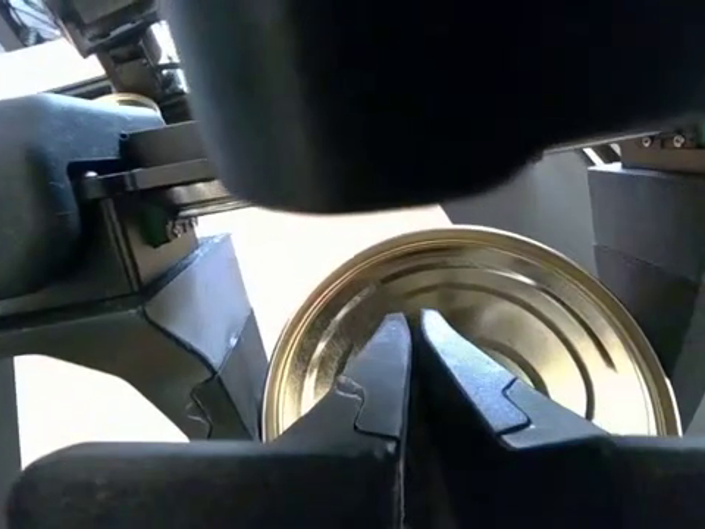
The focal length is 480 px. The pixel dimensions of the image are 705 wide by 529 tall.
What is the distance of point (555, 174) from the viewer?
1.271 ft

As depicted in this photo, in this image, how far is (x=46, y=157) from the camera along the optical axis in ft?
0.210

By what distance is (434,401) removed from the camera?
3.39 inches

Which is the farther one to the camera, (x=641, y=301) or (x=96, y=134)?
(x=641, y=301)

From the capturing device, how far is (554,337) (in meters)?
0.111

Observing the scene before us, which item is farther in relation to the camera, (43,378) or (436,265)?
(43,378)

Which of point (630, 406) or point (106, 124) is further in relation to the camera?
point (630, 406)

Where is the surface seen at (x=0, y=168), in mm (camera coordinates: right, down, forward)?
(-44, -12, 62)

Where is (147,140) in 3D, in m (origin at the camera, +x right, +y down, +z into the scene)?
(-0.035, -0.021, 0.083)

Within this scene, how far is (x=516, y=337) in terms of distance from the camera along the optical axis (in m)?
0.114

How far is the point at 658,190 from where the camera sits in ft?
0.321

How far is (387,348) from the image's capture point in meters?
0.086

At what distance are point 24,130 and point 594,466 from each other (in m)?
0.074

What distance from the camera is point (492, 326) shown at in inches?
4.56

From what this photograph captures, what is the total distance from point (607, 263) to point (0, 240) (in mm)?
123

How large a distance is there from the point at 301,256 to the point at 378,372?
293 millimetres

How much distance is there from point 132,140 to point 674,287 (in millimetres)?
109
